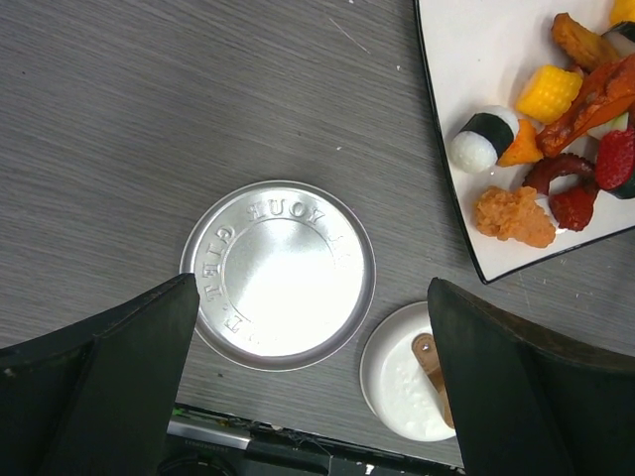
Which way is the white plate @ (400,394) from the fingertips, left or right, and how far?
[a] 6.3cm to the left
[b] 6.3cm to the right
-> b
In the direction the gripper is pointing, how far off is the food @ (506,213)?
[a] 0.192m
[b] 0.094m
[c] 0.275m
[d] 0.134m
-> b
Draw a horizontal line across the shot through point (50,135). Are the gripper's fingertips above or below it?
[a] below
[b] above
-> a
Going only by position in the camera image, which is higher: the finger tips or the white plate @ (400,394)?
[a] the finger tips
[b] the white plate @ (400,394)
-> a
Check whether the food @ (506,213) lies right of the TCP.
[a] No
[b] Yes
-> b
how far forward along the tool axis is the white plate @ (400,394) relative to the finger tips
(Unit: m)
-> 0.012m.
